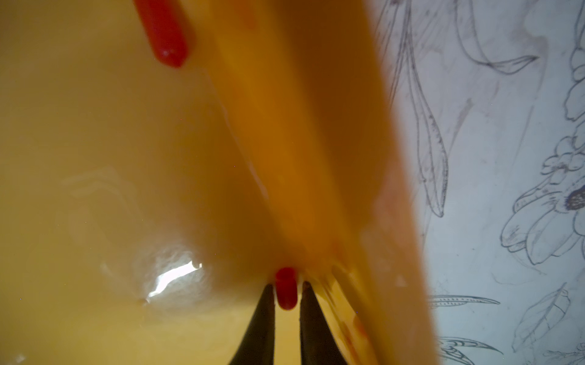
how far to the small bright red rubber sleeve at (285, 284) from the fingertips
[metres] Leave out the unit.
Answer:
0.007
